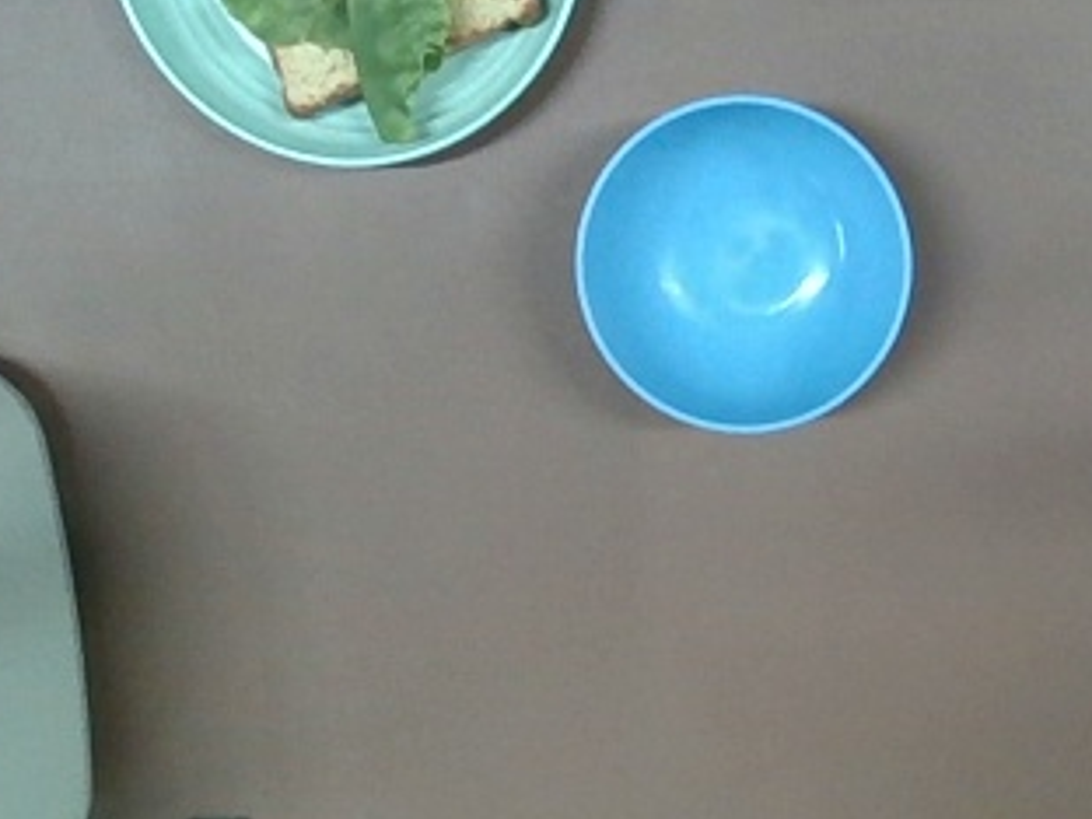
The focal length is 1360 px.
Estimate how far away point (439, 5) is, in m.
0.542
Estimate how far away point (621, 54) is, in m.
0.585
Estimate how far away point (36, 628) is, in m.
0.588
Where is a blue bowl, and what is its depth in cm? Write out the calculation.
Location: (743, 236)
Opposite edges: (575, 264), (911, 264)
Apparent span = 911 - 575 = 336 px
Real span ≈ 13.7 cm
Depth = focal length × real span / apparent span = 1360 × 13.7 / 336 = 55.5 cm
